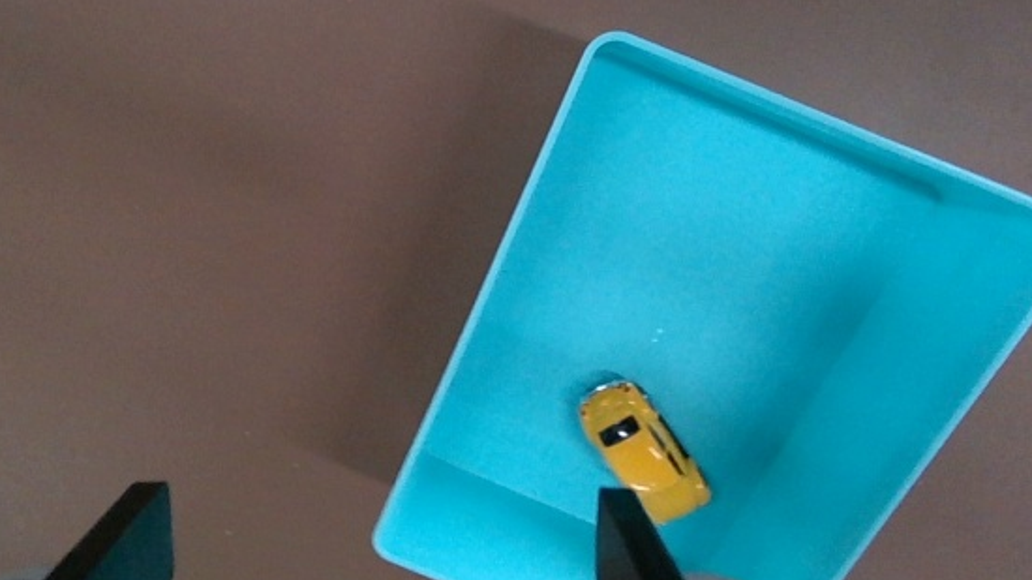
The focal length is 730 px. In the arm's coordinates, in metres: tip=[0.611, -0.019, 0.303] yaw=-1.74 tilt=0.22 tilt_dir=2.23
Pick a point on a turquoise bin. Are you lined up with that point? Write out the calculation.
Turquoise bin: pixel (811, 288)
Going straight down, the gripper lands at: (488, 202)
Gap right in the picture ~ 0.198 m
Gap up in the picture ~ -0.049 m
Picture right, in the arm's axes = (cos(yaw), sin(yaw)) = (cos(-1.74), sin(-1.74)) = (-0.168, -0.986)
Picture up, in the arm's axes = (-sin(yaw), cos(yaw)) = (0.986, -0.168)
Move = gap right * picture right + gap up * picture up = 0.198 * (-0.168, -0.986) + (-0.049) * (0.986, -0.168) = (-0.082, -0.187) m
New position = tip + move = (0.611, -0.019) + (-0.082, -0.187) = (0.529, -0.206) m
Length of the move = sqrt((-0.082)**2 + (-0.187)**2) = 0.204 m
Lined up (within 0.02 m)? 0.204 >= 0.02, so no
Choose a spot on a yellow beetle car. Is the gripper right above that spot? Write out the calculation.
Yellow beetle car: pixel (627, 428)
Going straight down, the gripper lands at: (488, 202)
Gap right in the picture ~ 0.090 m
Gap up in the picture ~ -0.137 m
Picture right, in the arm's axes = (cos(yaw), sin(yaw)) = (cos(-1.74), sin(-1.74)) = (-0.168, -0.986)
Picture up, in the arm's axes = (-sin(yaw), cos(yaw)) = (0.986, -0.168)
Move = gap right * picture right + gap up * picture up = 0.090 * (-0.168, -0.986) + (-0.137) * (0.986, -0.168) = (-0.150, -0.066) m
New position = tip + move = (0.611, -0.019) + (-0.150, -0.066) = (0.461, -0.085) m
Length of the move = sqrt((-0.150)**2 + (-0.066)**2) = 0.164 m
Lined up (within 0.02 m)? 0.164 >= 0.02, so no
